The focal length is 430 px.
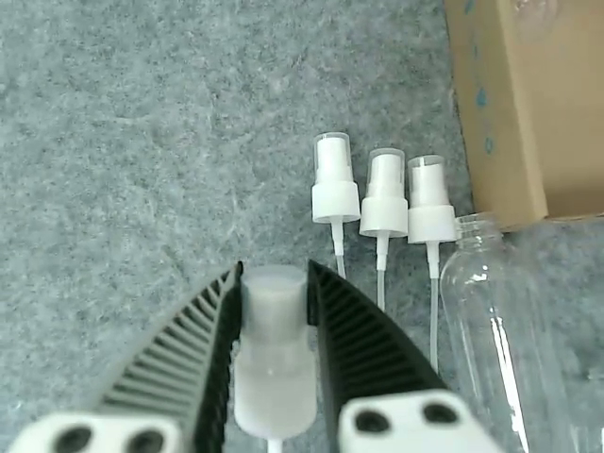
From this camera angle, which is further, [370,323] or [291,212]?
[291,212]

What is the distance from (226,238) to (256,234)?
14 mm

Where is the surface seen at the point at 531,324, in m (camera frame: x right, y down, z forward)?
(0.106, 0.044, 0.197)

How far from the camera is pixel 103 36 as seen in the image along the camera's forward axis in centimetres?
21.1

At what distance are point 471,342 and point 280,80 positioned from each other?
153 mm

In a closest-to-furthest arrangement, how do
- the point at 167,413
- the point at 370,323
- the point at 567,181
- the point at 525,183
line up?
the point at 167,413 < the point at 370,323 < the point at 525,183 < the point at 567,181

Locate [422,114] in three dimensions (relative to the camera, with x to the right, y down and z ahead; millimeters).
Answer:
(59, -56, 207)

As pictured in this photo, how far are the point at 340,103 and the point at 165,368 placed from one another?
0.510ft

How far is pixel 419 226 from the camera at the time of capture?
187mm

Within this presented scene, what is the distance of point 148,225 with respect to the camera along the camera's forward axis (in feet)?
0.664

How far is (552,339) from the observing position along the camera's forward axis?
196 millimetres

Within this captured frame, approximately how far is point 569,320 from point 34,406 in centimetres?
25.0

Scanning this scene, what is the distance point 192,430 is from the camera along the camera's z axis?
7.5cm

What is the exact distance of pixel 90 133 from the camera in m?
0.207

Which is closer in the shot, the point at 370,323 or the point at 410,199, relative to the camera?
the point at 370,323

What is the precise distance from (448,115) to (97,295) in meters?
0.187

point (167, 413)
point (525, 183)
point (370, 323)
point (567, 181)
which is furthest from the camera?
point (567, 181)

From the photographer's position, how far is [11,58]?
21.1 centimetres

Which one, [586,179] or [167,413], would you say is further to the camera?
[586,179]

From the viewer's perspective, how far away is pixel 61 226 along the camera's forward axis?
0.665ft

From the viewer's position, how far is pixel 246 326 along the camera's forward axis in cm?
12.7

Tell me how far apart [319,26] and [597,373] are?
0.210m

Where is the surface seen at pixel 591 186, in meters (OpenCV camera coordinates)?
(0.141, -0.021, 0.207)
